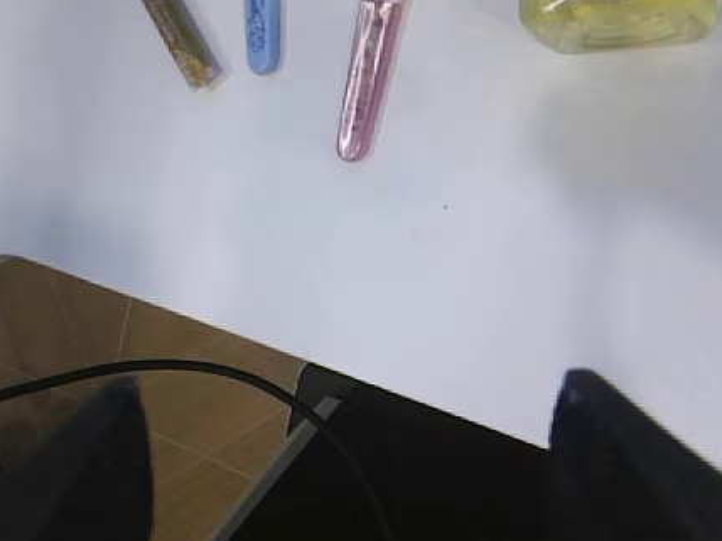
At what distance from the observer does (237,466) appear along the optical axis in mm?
1246

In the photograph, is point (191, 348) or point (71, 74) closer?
point (71, 74)

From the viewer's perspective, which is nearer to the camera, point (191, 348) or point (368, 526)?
point (368, 526)

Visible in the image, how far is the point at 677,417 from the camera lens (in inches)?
11.99

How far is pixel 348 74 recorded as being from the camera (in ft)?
1.174

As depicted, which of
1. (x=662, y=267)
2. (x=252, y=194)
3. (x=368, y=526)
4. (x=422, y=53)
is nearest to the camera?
(x=662, y=267)

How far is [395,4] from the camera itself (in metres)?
0.343

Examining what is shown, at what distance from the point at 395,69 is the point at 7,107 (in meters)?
0.234

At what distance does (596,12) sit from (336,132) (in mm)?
135

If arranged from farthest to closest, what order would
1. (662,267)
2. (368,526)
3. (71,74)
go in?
(368,526) > (71,74) > (662,267)

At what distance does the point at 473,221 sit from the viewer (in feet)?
1.103

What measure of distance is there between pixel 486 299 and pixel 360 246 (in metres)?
0.061

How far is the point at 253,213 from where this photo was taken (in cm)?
38.3

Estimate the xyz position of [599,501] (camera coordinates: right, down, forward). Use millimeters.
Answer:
(28, 27, 101)

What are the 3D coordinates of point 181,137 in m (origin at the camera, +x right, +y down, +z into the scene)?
(-0.088, -0.065, 0.401)

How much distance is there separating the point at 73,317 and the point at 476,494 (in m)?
0.933

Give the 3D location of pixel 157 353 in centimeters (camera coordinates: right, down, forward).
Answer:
(-32.3, 13.1, 132.2)

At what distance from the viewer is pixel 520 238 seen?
32.8 centimetres

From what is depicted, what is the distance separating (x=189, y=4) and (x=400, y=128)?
0.131 metres

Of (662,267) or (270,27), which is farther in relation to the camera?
(270,27)

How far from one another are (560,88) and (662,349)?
0.105 meters

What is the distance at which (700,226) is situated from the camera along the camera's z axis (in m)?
0.299

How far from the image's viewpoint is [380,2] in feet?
1.132
